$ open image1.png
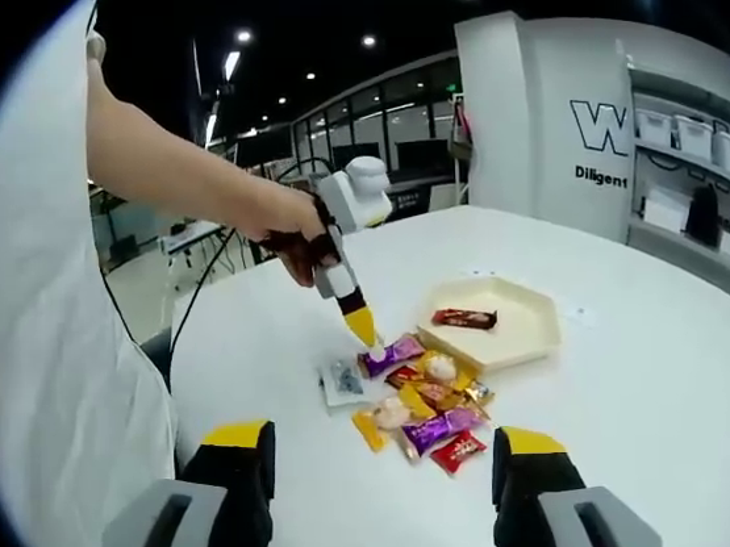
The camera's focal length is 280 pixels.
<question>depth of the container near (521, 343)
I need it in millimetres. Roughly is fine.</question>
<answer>321</answer>
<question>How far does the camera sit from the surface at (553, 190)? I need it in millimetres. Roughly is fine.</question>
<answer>2058</answer>
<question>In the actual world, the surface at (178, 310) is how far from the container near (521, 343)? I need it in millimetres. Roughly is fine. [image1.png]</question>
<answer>706</answer>
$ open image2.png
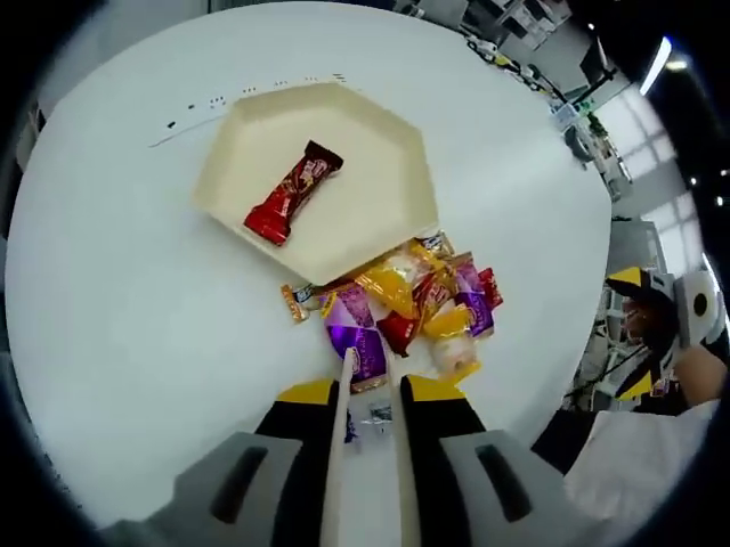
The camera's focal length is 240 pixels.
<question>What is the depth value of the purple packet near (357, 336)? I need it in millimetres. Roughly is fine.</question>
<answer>163</answer>
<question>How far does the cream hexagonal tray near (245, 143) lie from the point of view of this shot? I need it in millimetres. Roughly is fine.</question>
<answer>181</answer>
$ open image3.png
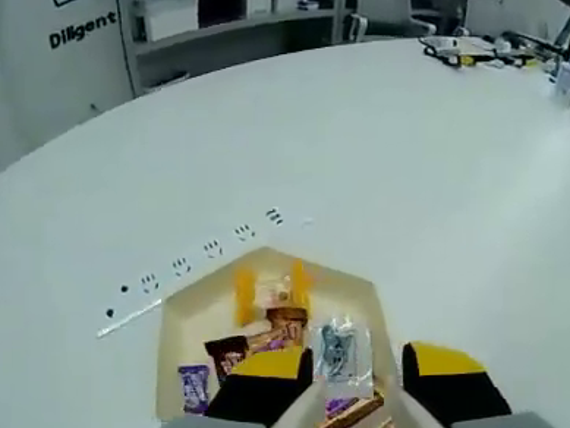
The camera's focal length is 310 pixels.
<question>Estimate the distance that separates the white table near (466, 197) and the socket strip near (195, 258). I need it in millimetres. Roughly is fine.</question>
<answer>361</answer>
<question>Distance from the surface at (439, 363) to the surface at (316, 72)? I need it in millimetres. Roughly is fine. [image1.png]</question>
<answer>4961</answer>
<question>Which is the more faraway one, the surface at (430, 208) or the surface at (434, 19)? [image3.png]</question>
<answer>surface at (434, 19)</answer>
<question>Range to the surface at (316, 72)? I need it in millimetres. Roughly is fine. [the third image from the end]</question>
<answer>3708</answer>
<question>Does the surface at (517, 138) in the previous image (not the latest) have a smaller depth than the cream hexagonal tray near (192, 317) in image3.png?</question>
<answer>no</answer>
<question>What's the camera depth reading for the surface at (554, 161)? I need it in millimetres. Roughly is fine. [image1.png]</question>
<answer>1949</answer>
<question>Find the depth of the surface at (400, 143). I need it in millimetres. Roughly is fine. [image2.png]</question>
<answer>230</answer>
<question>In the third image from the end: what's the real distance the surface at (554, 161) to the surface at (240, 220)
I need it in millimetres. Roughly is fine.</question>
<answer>2679</answer>
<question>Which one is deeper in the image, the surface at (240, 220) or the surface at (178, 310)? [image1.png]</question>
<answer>surface at (178, 310)</answer>
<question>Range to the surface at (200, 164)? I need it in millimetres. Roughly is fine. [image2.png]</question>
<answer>166</answer>
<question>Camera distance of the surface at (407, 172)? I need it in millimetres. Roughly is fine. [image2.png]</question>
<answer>225</answer>
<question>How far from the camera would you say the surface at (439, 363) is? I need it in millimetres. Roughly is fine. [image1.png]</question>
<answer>296</answer>
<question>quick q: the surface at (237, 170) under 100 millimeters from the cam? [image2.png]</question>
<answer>no</answer>
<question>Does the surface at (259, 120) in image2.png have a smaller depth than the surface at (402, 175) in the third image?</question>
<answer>yes</answer>
